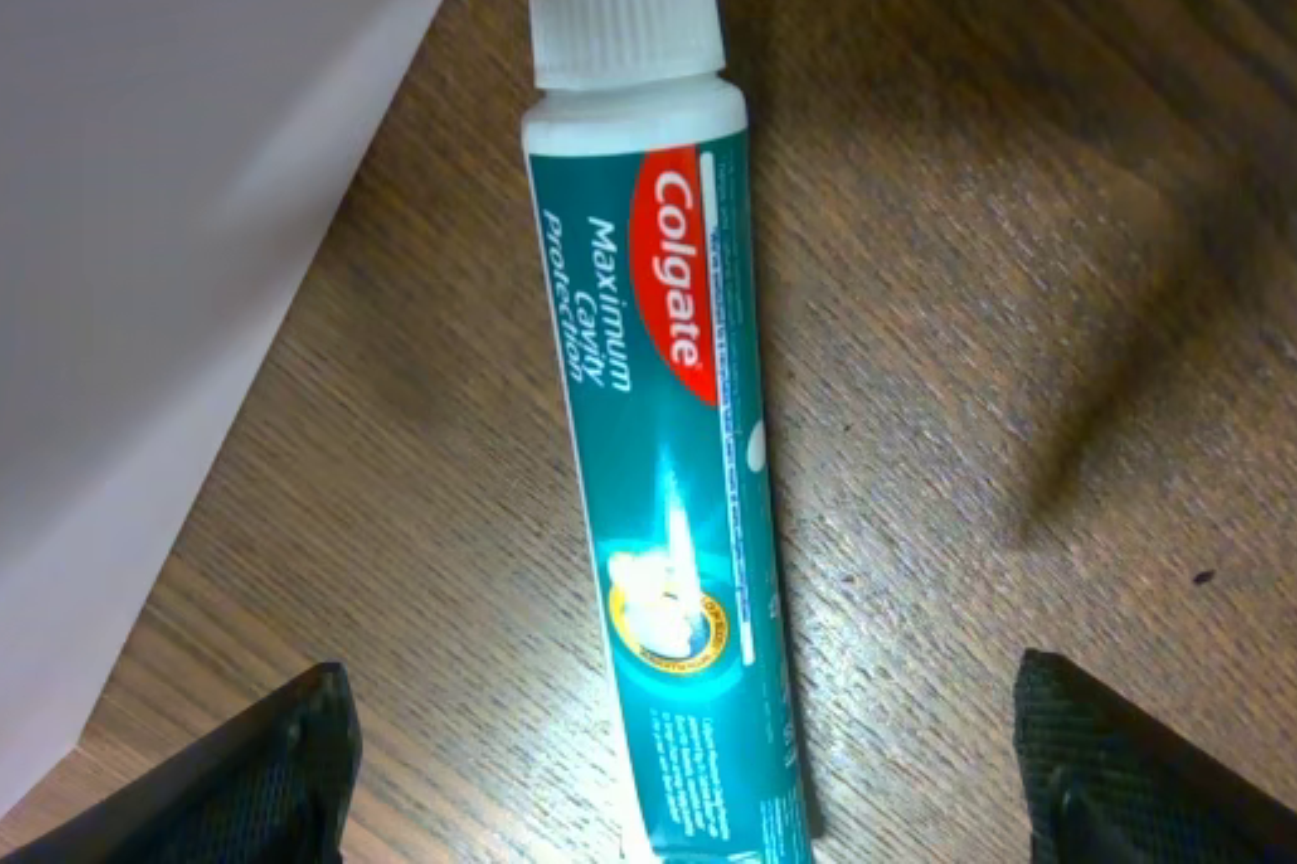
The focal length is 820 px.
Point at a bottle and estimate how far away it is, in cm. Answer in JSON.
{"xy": [638, 119], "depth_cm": 7.4}
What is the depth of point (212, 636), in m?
0.139
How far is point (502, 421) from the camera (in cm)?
11.3
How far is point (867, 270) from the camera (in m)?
0.097
